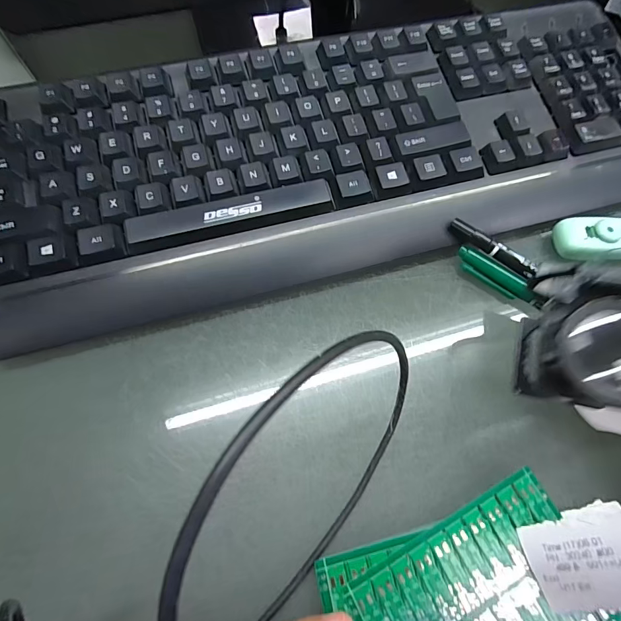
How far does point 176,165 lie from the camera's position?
21.7cm

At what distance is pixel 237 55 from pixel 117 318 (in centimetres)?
17.8

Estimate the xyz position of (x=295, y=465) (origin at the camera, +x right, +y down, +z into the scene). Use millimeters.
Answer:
(-7, 76, 192)

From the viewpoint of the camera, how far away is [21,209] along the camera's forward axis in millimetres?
210

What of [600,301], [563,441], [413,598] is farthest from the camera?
[563,441]

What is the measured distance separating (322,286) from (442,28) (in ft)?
0.65

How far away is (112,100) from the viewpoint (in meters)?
0.23

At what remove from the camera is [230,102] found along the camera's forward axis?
22.9 cm

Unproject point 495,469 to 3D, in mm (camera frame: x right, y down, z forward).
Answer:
(95, 81, 192)

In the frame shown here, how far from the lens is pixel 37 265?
201mm

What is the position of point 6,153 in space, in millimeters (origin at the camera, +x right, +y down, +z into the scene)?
(-167, -87, 217)

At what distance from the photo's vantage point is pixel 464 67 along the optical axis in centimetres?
24.2

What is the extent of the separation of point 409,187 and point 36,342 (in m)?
0.22

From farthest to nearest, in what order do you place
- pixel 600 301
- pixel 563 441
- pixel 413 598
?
pixel 563 441
pixel 413 598
pixel 600 301

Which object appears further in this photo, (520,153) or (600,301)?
(520,153)

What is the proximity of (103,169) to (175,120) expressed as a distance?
50mm

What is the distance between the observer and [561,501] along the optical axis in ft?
0.61

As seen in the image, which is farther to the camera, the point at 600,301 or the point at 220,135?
the point at 220,135

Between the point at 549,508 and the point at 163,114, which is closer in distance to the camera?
the point at 549,508

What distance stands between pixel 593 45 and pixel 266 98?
235 millimetres

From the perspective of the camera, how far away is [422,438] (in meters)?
0.20

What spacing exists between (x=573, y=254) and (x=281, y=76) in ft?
0.69

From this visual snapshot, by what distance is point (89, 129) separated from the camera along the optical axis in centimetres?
22.3
